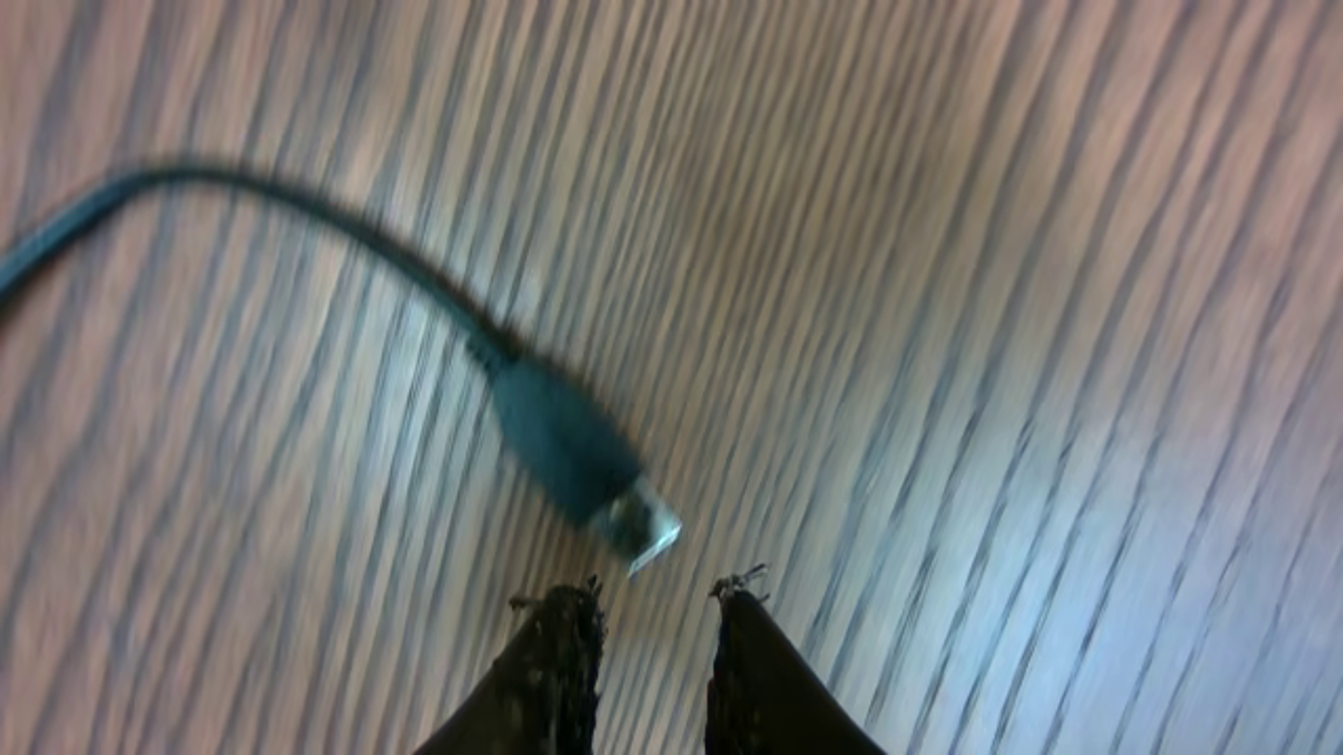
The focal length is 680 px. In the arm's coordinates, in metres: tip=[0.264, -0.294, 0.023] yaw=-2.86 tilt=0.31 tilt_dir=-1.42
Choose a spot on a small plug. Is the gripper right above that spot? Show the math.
Small plug: pixel (567, 441)
Spot straight below the gripper: (658, 544)
Gap right in the picture ≈ -0.015 m
Gap up in the picture ≈ 0.020 m
Picture right, in the arm's axes = (cos(yaw), sin(yaw)) = (cos(-2.86), sin(-2.86)) = (-0.961, -0.278)
Picture up, in the arm's axes = (-sin(yaw), cos(yaw)) = (0.278, -0.961)
Move = gap right · picture right + gap up · picture up = -0.015 · (-0.961, -0.278) + 0.020 · (0.278, -0.961) = (0.020, -0.015) m
Goal = tip + move = (0.264, -0.294) + (0.020, -0.015) = (0.284, -0.309) m
Length of the move = √(0.020² + (-0.015)²) = 0.025 m
Lined up (within 0.02 m)? 0.025 ≥ 0.02, so no
